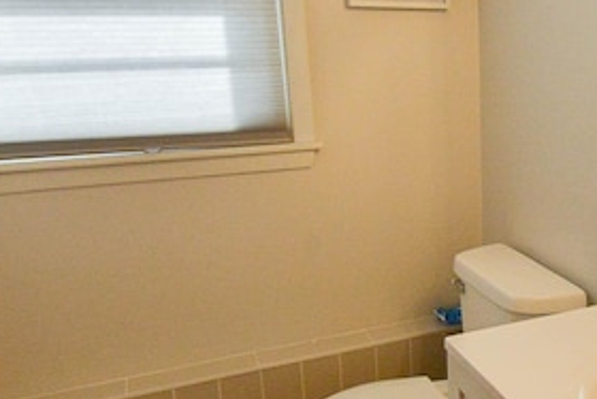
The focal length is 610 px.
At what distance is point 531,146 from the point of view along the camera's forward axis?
5.39 feet

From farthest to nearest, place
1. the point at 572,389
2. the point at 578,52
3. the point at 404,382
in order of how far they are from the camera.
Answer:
1. the point at 404,382
2. the point at 578,52
3. the point at 572,389

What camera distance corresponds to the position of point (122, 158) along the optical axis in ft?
5.72

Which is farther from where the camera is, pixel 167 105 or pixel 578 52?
pixel 167 105

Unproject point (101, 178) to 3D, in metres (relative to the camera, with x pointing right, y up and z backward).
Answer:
(-0.51, 0.06, -1.76)

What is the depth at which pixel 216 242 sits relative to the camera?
1.86 m

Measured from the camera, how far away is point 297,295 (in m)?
1.95

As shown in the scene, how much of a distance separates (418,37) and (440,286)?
83 centimetres

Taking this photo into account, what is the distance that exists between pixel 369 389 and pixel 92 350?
789mm

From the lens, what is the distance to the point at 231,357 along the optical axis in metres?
1.93

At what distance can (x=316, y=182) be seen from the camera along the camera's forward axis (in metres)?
1.88

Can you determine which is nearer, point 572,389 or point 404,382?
point 572,389

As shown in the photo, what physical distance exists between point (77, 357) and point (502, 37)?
1.53m

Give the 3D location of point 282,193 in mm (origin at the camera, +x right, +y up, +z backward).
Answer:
(-33, 19, -1866)

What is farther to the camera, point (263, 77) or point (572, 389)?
point (263, 77)

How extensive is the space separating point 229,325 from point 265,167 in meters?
0.50

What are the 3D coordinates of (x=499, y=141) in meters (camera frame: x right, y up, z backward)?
(0.64, 0.18, -1.83)

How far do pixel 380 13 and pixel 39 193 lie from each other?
1060 mm

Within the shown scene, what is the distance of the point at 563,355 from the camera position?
3.47 ft

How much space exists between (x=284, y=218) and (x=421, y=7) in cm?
77

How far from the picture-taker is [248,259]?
6.21 ft

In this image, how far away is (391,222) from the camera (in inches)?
77.0

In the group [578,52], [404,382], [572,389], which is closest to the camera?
[572,389]
